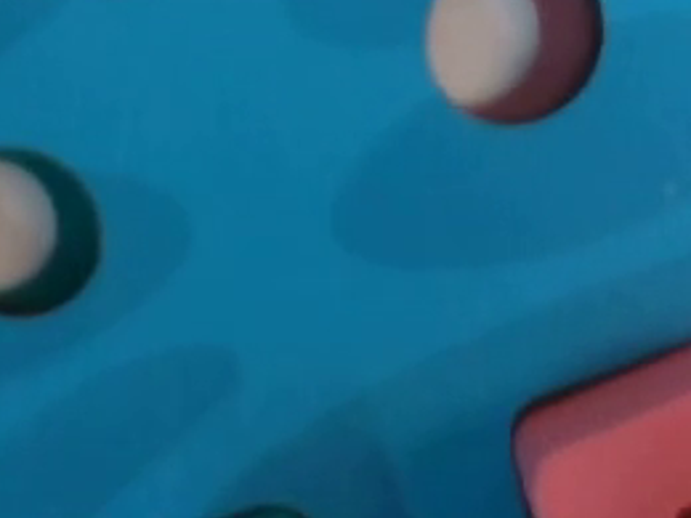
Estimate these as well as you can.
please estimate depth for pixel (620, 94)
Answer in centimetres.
12.1
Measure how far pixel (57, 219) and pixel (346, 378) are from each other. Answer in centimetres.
2.6
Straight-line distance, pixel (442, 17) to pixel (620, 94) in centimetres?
1.4
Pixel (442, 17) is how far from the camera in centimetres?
12.2
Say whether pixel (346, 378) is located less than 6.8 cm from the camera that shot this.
No
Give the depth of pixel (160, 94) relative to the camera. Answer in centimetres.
12.0
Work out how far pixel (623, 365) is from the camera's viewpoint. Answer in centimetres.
12.6
